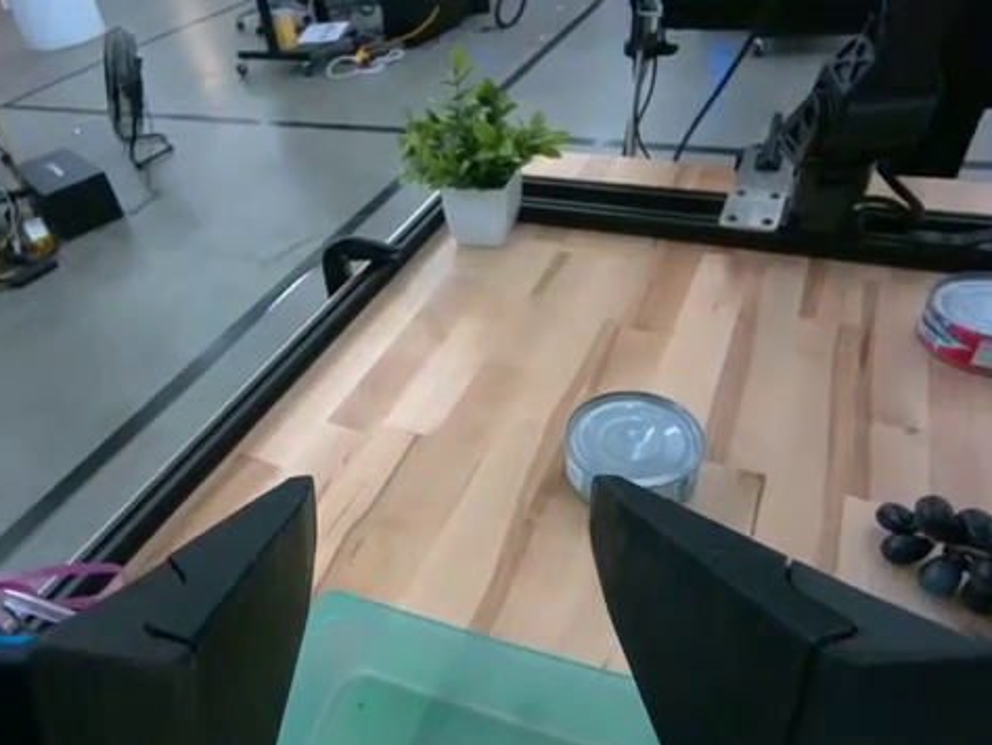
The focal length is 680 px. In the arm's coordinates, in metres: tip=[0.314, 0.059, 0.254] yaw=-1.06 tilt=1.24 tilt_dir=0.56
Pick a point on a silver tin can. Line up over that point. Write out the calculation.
Silver tin can: at (633, 432)
Where the gripper would land: below the picture
Gap right in the picture ≈ 0.109 m
Gap up in the picture ≈ 0.245 m
Picture right, in the arm's axes = (cos(yaw), sin(yaw)) = (cos(-1.06), sin(-1.06)) = (0.489, -0.872)
Picture up, in the arm's axes = (-sin(yaw), cos(yaw)) = (0.872, 0.489)
Move = gap right × picture right + gap up × picture up = 0.109 × (0.489, -0.872) + 0.245 × (0.872, 0.489) = (0.267, 0.025) m
New position = tip + move = (0.314, 0.059) + (0.267, 0.025) = (0.581, 0.084) m
Length of the move = √(0.267² + 0.025²) = 0.268 m
Lined up before the move (within 0.02 m)? 0.268 ≥ 0.02, so no
